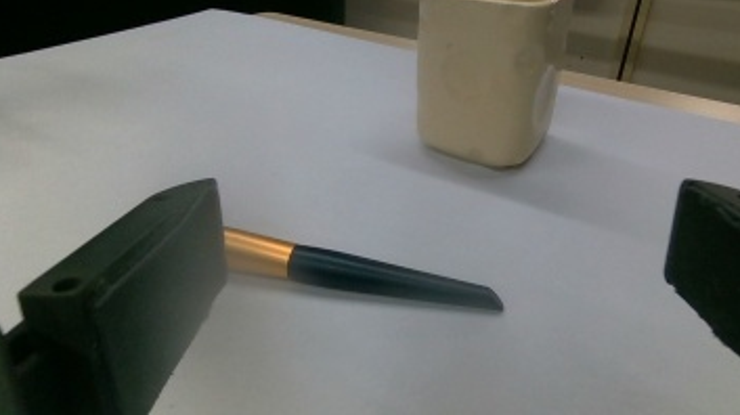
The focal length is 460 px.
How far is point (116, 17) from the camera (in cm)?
105.8
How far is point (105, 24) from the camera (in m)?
1.042
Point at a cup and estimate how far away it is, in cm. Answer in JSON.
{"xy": [495, 17], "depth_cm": 24.9}
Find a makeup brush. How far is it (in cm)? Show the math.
Location: (260, 254)
Opposite edges: (358, 291), (366, 258)
Apparent span = √((366 − 358)² + (291 − 258)²) = 34 px
Actual span ≈ 1.5 cm
Depth = focal length × actual span / apparent span = 460 × 1.5 / 34 = 20.3 cm
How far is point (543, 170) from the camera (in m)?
0.299
